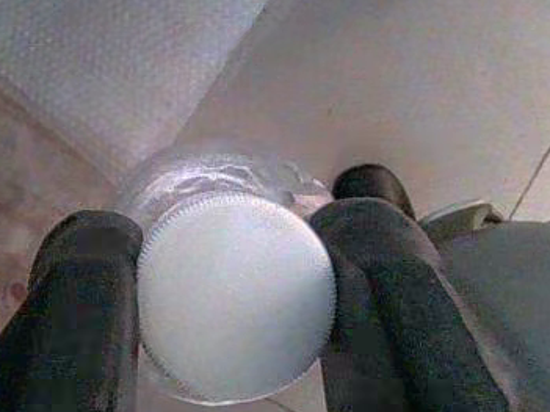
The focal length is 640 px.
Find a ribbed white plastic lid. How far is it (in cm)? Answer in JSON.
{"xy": [237, 290], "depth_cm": 8.9}
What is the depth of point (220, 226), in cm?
8.9
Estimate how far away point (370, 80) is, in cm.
59.0
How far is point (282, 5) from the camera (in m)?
0.59
